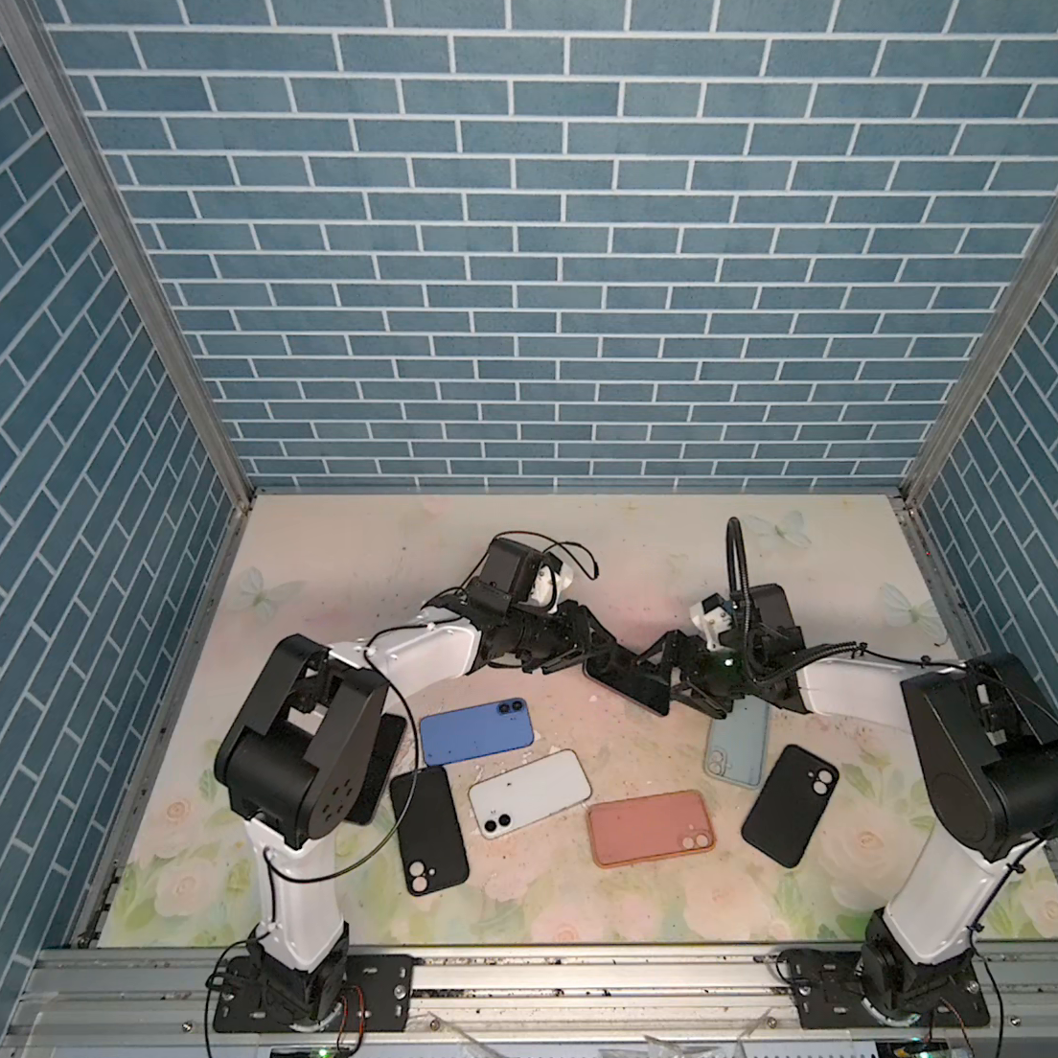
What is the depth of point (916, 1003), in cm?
68.9
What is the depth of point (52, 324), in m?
0.80
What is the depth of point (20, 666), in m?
0.75
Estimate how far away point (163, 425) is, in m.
1.04
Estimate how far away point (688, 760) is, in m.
0.93
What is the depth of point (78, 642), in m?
0.84
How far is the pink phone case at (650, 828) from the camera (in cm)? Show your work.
Physical span ≈ 15.5 cm
Endpoints: (589, 835), (712, 820)
Span in the image = √((712 − 589)² + (835 − 820)²) = 124 px
Focal length ≈ 710 px
Depth = focal length × physical span ÷ span in the image = 710 × 15.5 ÷ 124 = 88.8 cm
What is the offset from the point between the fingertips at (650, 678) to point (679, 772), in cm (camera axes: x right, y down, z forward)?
3.2, 11.4, -4.6
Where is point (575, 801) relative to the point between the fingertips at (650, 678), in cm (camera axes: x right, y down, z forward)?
-10.4, 14.2, -7.3
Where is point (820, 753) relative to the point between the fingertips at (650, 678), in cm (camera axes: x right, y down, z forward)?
22.2, 9.4, -2.7
